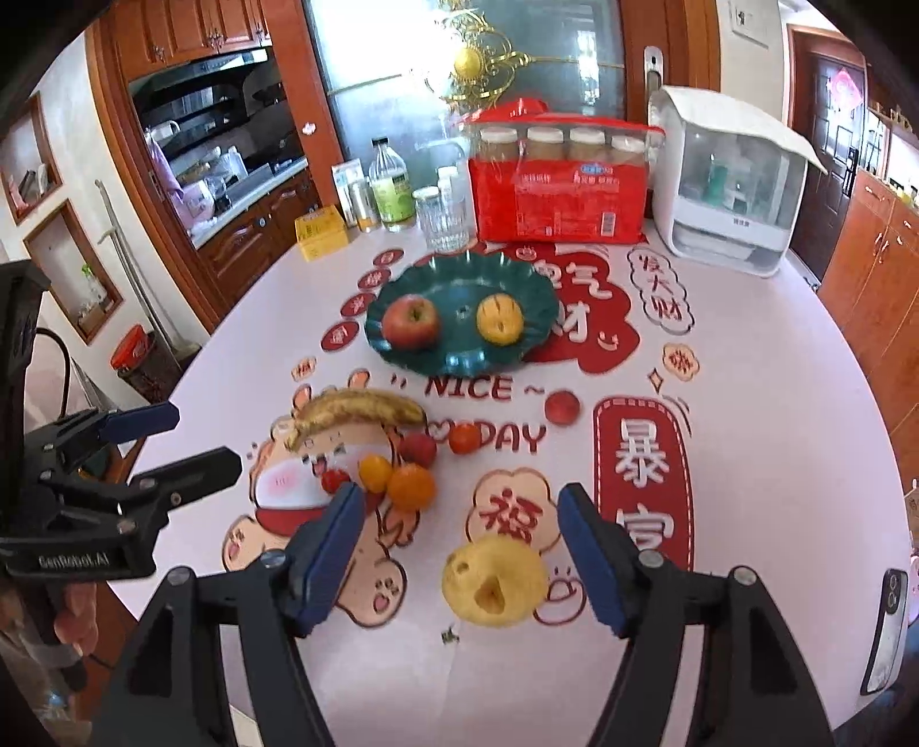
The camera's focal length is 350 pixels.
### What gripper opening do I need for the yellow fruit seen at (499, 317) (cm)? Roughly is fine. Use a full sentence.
Measured across, the yellow fruit seen at (499, 317) comes to 5 cm.

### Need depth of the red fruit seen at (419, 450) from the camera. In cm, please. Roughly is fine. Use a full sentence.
From where the picture was taken, the red fruit seen at (419, 450) is about 30 cm away.

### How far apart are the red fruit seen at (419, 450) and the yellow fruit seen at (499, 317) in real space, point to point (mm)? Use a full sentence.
A string stretched from the red fruit seen at (419, 450) to the yellow fruit seen at (499, 317) would measure 162 mm.

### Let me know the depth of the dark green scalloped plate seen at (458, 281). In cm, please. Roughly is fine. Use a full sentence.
The camera sees the dark green scalloped plate seen at (458, 281) at a depth of 48 cm.

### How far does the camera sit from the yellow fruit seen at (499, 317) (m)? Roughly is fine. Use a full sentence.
The distance from the camera to the yellow fruit seen at (499, 317) is 0.36 m.

